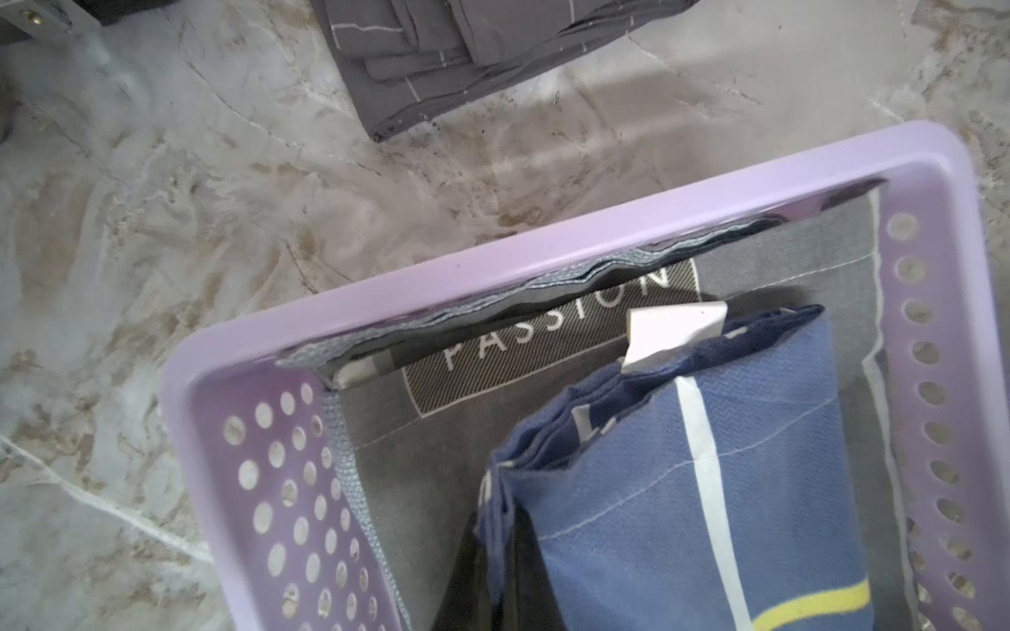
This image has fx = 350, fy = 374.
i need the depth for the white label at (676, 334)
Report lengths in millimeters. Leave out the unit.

113

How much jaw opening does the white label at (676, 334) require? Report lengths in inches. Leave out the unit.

0.5

